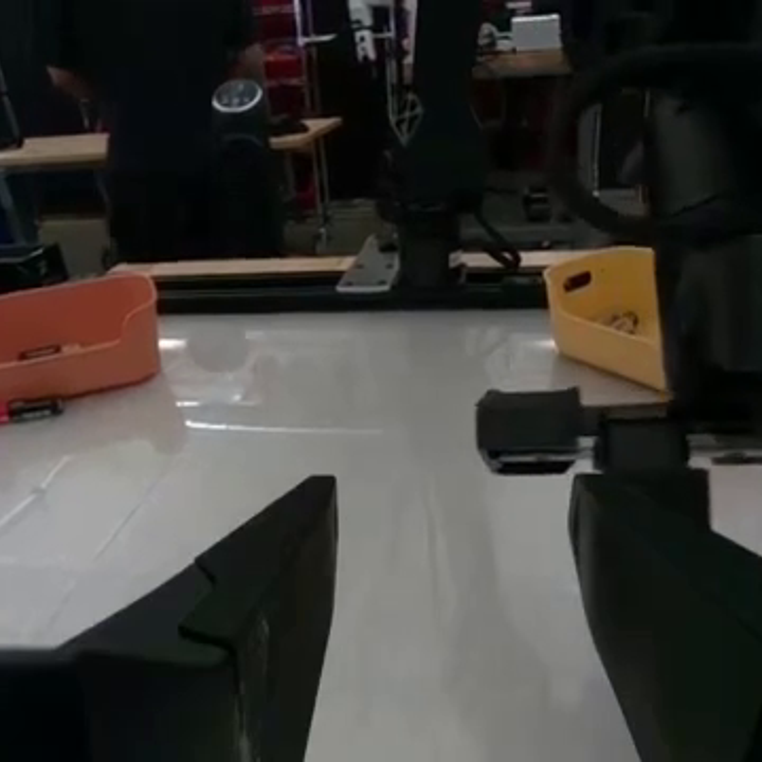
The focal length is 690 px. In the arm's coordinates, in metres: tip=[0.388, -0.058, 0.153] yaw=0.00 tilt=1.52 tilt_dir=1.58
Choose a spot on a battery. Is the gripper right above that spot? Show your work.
Battery: pixel (32, 407)
Spot straight below the gripper: below the image
Error right in the image: about -0.262 m
Error up in the image: about 0.339 m
Image right, in the arm's axes = (cos(yaw), sin(yaw)) = (cos(0.00), sin(0.00)) = (1.000, 0.000)
Image up, in the arm's axes = (-sin(yaw), cos(yaw)) = (0.000, 1.000)
Move = error right * image right + error up * image up = -0.262 * (1.000, 0.000) + 0.339 * (0.000, 1.000) = (-0.262, 0.339) m
Target = tip + move = (0.388, -0.058) + (-0.262, 0.339) = (0.126, 0.281) m
Length of the move = sqrt((-0.262)^2 + 0.339^2) = 0.428 m
Lined up (within 0.02 m)? 0.428 >= 0.02, so no
